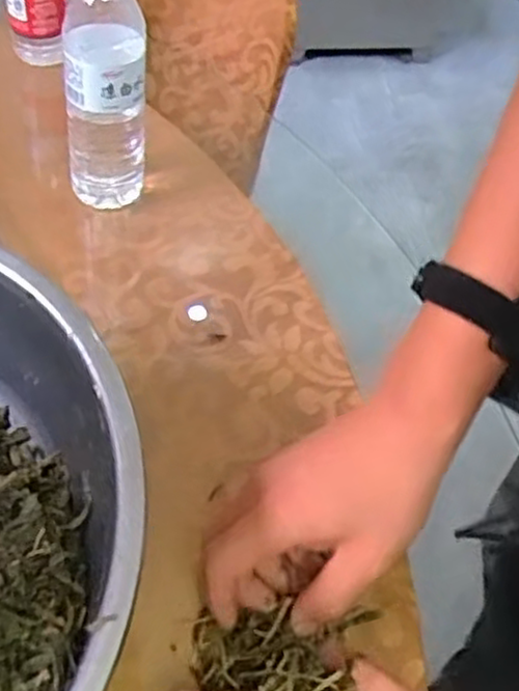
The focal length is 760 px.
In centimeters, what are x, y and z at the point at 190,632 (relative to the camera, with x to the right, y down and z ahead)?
(-4.0, 15.9, 44.4)

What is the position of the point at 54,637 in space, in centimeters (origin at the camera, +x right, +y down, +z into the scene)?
(-9.1, 12.8, 34.4)

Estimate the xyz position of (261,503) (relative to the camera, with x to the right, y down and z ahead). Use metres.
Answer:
(0.000, 0.080, 0.400)

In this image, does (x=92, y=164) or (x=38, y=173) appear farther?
(x=38, y=173)

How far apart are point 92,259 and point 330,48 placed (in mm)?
1674

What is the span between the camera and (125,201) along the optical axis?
0.644 m

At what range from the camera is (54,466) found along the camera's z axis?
1.402ft

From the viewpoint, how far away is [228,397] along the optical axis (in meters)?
0.549

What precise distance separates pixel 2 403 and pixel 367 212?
1474mm

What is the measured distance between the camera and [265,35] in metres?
0.764

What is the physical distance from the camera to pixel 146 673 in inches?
16.92

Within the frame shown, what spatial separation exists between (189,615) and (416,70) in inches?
78.72

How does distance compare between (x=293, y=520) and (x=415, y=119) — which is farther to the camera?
(x=415, y=119)

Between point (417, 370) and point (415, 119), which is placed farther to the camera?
point (415, 119)

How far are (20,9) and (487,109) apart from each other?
155.1cm

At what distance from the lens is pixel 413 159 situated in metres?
1.916

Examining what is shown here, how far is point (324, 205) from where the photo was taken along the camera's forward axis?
6.035 feet

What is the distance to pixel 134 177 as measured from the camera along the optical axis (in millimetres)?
631

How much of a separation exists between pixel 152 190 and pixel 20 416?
29.5 centimetres

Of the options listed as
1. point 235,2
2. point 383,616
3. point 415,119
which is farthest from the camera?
point 415,119

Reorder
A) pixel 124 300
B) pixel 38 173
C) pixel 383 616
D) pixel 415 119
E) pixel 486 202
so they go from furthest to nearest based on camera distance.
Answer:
pixel 415 119
pixel 38 173
pixel 124 300
pixel 383 616
pixel 486 202

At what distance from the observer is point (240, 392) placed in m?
0.553

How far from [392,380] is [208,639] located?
17.8 cm
